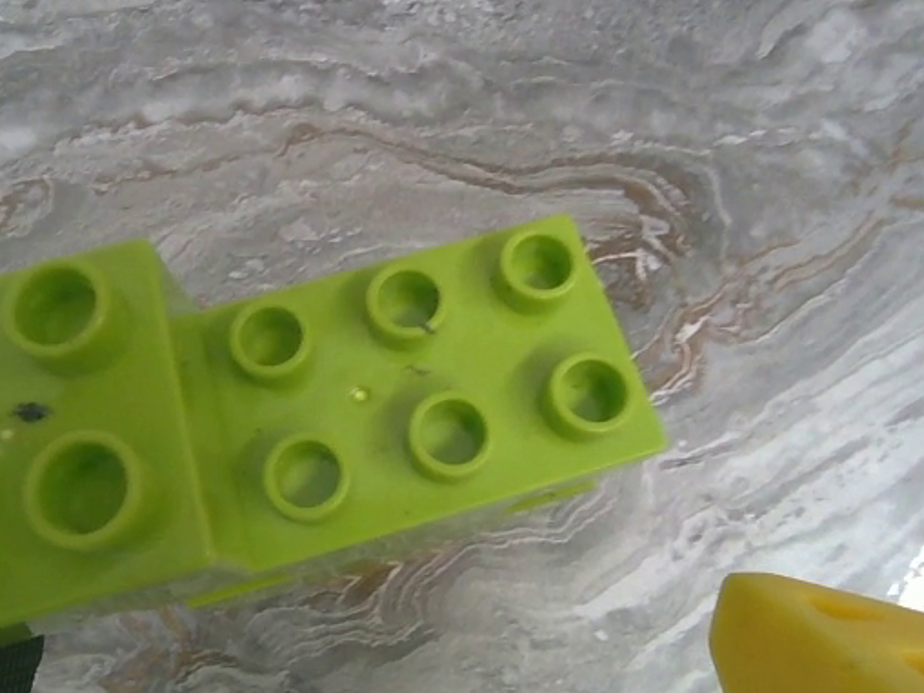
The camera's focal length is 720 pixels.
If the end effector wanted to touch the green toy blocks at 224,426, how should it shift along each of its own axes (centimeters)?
1.5 to the left, 3.2 up, 0.6 back
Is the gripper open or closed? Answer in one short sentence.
It can't be told from this view, because the gripper isn't shown clearly enough.
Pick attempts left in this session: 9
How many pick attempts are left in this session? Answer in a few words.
9 pick attempts
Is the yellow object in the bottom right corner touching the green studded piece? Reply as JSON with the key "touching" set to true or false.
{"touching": false}
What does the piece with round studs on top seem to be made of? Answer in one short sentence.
It seems to be made of plastic.
